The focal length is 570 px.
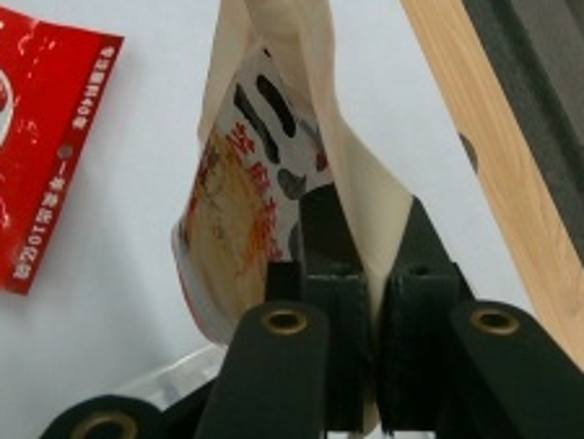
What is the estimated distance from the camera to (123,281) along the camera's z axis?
1.041 ft

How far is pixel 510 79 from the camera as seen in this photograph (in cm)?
135.9

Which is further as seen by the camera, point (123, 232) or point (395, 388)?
point (123, 232)

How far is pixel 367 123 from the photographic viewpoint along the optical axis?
405 mm

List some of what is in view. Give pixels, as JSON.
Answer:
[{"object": "spouted pouch", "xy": [276, 157]}]

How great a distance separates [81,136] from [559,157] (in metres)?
1.303

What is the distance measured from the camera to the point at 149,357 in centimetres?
31.3

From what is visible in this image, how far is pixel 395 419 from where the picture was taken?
8.2cm

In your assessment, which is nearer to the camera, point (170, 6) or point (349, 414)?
point (349, 414)

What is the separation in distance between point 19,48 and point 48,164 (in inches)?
3.05

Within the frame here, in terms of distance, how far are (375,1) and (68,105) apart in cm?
25.1

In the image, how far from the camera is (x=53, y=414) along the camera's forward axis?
0.290 m

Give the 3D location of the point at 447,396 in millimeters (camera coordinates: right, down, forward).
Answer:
(21, 23, 75)

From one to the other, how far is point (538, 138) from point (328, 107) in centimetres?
139.8

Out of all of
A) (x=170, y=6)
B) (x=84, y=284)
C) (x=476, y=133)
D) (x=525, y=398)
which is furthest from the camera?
(x=476, y=133)

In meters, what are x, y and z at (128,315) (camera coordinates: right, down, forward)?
(-0.089, 0.053, 0.314)

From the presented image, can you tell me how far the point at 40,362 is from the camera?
0.962 ft

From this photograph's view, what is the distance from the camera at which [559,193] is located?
4.351 feet
